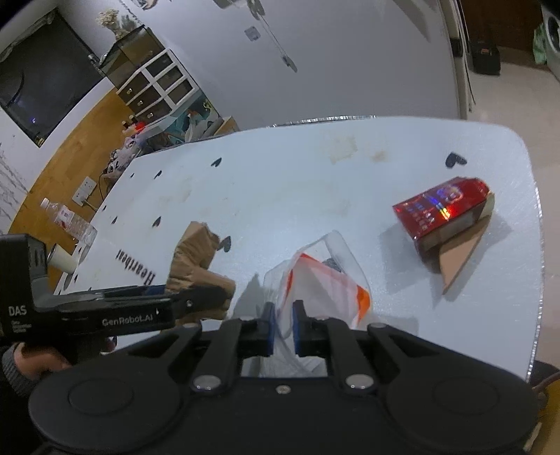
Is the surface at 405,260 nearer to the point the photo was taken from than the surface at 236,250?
yes

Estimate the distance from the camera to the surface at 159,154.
75.4 cm

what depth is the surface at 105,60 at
83.1 cm

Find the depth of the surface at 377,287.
22.4 cm

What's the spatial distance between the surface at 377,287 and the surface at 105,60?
151.6 cm

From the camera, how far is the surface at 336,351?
7.2 cm

